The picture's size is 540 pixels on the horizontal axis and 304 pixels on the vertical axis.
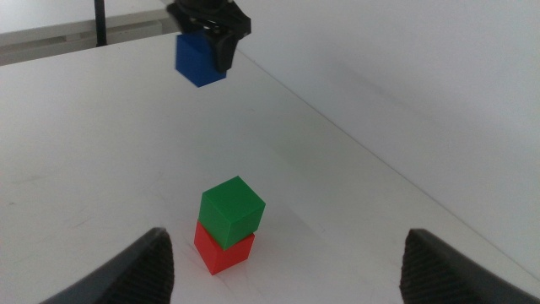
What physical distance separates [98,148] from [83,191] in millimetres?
79

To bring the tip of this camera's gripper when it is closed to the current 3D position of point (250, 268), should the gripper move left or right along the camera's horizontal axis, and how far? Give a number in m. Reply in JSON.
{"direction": "left", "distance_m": 0.032}

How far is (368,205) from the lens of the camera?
1.957ft

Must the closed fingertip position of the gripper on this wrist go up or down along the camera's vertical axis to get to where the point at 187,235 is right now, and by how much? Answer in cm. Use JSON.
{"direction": "down", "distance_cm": 7.6}

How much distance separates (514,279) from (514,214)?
98 mm

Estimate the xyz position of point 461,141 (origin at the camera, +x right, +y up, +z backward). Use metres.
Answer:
(0.289, 0.015, -0.582)

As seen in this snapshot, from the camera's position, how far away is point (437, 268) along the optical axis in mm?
98

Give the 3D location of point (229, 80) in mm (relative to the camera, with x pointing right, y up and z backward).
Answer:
(-81, 139, -753)

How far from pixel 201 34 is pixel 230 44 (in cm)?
4.3

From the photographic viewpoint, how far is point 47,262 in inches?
16.74

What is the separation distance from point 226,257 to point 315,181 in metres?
0.213

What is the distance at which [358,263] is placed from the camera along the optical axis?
1.712 ft

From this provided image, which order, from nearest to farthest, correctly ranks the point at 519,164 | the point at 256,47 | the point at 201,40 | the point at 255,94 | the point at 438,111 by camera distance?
the point at 201,40 → the point at 519,164 → the point at 438,111 → the point at 255,94 → the point at 256,47

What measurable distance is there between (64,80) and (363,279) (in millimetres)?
567

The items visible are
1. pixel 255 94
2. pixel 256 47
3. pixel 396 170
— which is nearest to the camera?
pixel 396 170

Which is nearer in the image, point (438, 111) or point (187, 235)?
point (187, 235)

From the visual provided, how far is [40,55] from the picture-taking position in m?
0.763

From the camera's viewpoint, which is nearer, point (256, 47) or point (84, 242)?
point (84, 242)

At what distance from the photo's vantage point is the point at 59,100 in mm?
608

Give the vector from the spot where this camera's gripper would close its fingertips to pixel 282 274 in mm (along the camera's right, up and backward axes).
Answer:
(9, -123, -365)

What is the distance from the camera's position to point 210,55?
1.419 feet

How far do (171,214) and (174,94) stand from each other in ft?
0.837

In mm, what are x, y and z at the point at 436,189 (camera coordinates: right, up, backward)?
(277, -64, -640)

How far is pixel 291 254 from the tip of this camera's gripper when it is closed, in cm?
40.3

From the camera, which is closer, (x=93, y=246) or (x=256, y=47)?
(x=93, y=246)

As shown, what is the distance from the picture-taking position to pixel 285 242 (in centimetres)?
51.6

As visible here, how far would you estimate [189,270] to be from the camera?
1.491ft
